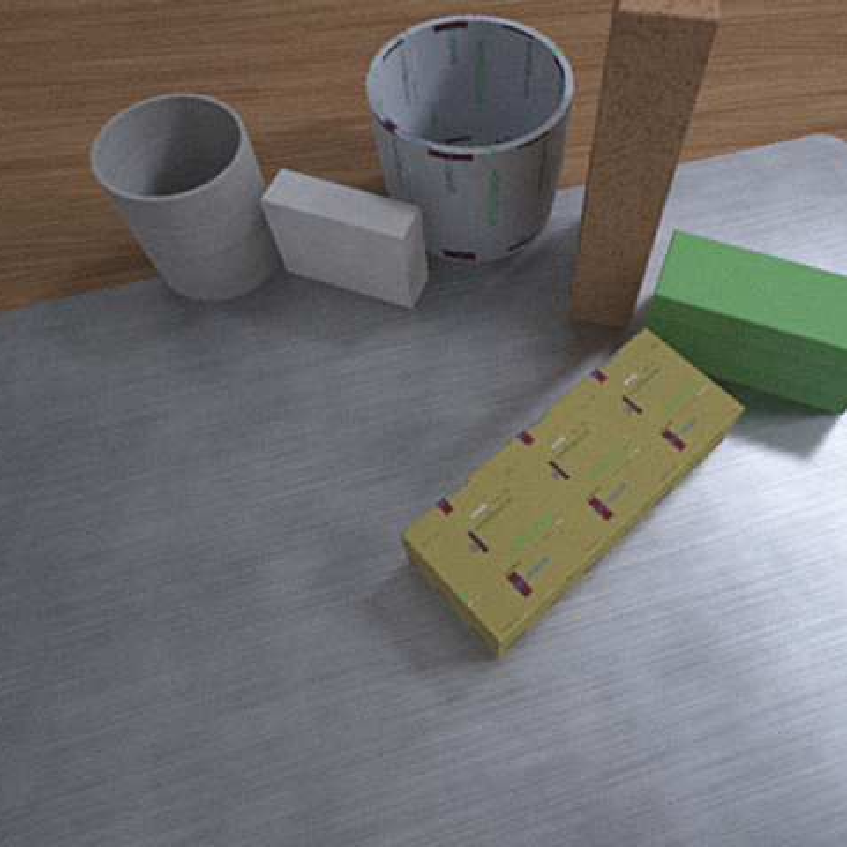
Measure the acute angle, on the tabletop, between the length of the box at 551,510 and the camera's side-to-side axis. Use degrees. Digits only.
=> 40
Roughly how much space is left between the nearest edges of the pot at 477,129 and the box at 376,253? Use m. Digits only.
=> 0.013
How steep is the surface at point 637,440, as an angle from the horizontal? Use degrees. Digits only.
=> 0
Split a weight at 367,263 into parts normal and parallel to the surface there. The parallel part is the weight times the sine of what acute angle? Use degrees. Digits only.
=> 90
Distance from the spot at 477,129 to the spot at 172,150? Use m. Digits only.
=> 0.186
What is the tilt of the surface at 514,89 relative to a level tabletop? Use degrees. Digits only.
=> 88
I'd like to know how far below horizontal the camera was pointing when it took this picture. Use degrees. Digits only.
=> 62
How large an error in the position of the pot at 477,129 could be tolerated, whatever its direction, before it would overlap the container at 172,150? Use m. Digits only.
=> 0.065
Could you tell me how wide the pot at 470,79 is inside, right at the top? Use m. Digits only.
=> 0.102
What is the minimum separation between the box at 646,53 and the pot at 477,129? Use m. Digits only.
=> 0.014
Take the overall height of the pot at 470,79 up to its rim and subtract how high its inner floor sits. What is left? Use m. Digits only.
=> 0.080
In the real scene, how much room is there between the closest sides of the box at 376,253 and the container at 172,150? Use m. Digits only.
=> 0.006
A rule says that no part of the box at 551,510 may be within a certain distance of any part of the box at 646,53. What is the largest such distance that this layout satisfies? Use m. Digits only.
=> 0.027
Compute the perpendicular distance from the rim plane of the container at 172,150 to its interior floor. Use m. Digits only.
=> 0.079
